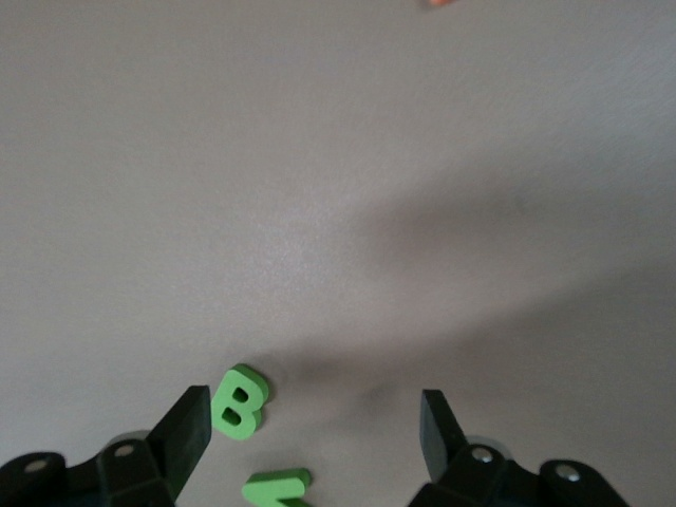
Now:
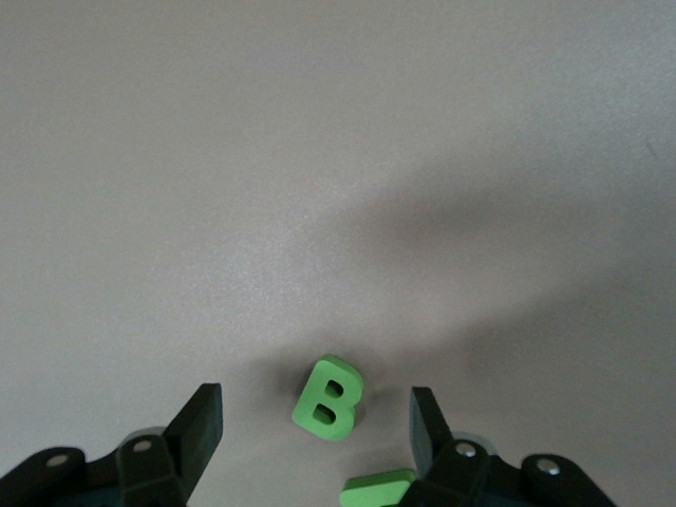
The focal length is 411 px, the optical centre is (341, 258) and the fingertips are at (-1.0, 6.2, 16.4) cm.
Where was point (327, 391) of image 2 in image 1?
[234, 397]
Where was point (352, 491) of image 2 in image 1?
[251, 485]
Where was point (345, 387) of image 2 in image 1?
[250, 394]
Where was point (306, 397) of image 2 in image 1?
[217, 401]
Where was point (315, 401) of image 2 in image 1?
[224, 405]
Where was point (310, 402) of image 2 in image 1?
[219, 406]
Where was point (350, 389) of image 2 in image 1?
[254, 396]
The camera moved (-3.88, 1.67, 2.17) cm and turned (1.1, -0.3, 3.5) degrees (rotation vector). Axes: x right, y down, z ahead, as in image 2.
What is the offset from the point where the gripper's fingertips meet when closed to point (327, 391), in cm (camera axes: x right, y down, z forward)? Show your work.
Match in image 1: (234, 397)
Lens distortion: small
With the camera's turn undone = (234, 397) rotated by (-1.1, 0.3, -3.5) degrees = (245, 412)
Shift in x = 245 - 327 = -82 px
Pixels from centre = 245 - 341 = -96 px
Depth = (focal length × move right - pixels from centre × move ahead) / shift = (411 × (-3.88) - (-96) × 2.17) / (-82) = (-1594.68 - (-208.32)) / (-82) = -1386.36 / (-82) = 16.9 cm
Right of the camera = (x - centre x) × depth / focal length = (327 - 341) × 16.9 / 411 = -0.6 cm
Down from the camera = (y - centre y) × depth / focal length = (391 - 258) × 16.9 / 411 = 5.5 cm
From the fingertips = (right, down, depth) - fingertips = (-0.6, 5.5, 16.9) - (-1.0, 6.2, 16.4) = (0.4, -0.7, 0.5) cm
Would the fingertips close on that exact spot? yes
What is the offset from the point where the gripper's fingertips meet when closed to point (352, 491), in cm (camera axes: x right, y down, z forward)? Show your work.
Match in image 1: (251, 485)
Lens distortion: small
With the camera's turn undone = (251, 485) rotated by (-1.1, 0.3, -3.5) degrees = (267, 500)
Shift in x = 267 - 352 = -85 px
Pixels from centre = 267 - 341 = -74 px
Depth = (focal length × move right - pixels from centre × move ahead) / shift = (411 × (-3.88) - (-74) × 2.17) / (-85) = (-1594.68 - (-160.58)) / (-85) = -1434.1 / (-85) = 16.9 cm
Right of the camera ≈ 0.5 cm
Down from the camera ≈ 9.8 cm
From the fingertips = (right, down, depth) - fingertips = (0.5, 9.8, 16.9) - (-1.0, 6.2, 16.4) = (1.5, 3.6, 0.5) cm
Would the fingertips close on that exact spot? no
